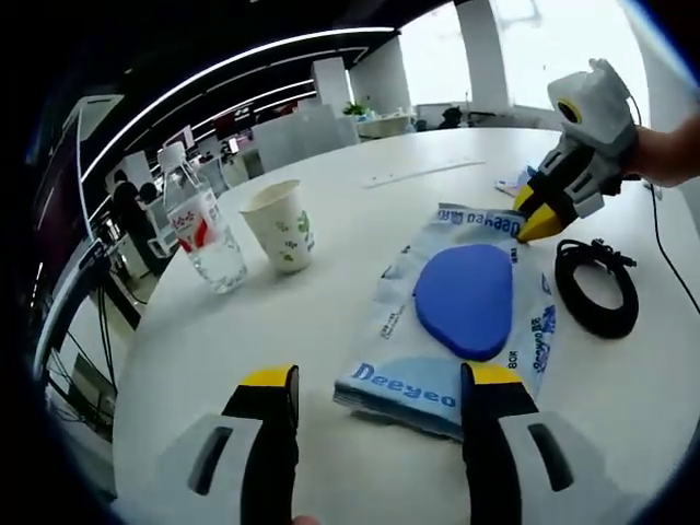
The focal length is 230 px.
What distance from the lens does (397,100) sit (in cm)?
380.6

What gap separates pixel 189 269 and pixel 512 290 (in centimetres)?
44.3

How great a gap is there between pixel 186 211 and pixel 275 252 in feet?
0.344

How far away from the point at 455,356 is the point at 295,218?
0.174 meters

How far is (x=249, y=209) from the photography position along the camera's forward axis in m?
0.208

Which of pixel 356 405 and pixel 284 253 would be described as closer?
pixel 356 405

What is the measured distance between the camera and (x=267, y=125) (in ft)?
3.001

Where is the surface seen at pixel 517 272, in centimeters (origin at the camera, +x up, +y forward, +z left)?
(-0.2, 16.4, -12.0)

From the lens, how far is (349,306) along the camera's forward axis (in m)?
0.183

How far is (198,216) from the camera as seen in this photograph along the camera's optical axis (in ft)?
0.575

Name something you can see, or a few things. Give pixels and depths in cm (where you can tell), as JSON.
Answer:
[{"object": "coiled black cable", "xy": [596, 287]}, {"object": "paper cup", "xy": [281, 224], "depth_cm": 19.5}, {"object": "wipes pack", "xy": [468, 323], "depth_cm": 13.6}, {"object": "white round table", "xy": [328, 208], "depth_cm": 35.0}]

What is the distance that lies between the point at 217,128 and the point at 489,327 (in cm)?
353.4

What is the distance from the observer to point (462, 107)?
250.3 centimetres

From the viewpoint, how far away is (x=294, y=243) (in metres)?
0.213

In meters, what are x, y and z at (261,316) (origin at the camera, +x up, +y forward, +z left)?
(-0.042, 0.190, 0.100)

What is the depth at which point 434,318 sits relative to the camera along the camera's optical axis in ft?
0.475

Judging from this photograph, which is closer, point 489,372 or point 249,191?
point 489,372

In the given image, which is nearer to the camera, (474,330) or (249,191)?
(474,330)
